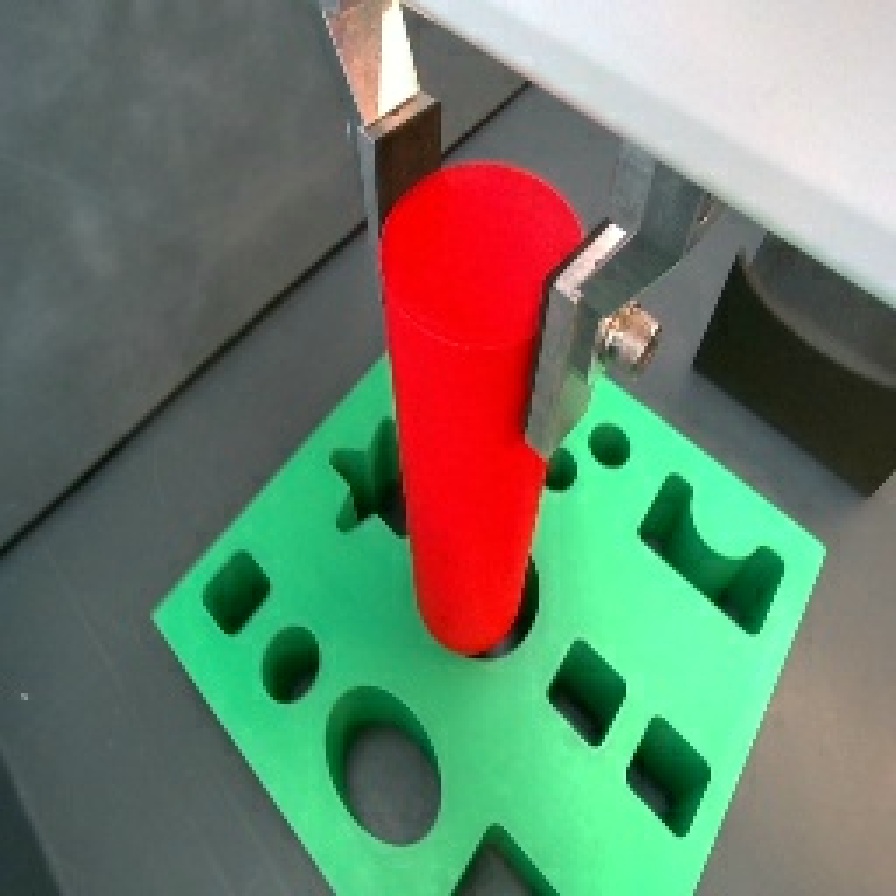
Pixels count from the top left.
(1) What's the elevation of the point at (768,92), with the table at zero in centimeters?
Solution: 25.7 cm
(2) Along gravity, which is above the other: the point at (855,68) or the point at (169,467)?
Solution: the point at (855,68)
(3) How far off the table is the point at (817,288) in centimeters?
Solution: 1.9 cm
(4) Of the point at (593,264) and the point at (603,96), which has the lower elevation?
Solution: the point at (593,264)
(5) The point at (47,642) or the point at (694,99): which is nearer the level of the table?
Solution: the point at (47,642)
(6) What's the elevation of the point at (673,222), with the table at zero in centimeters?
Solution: 22.6 cm
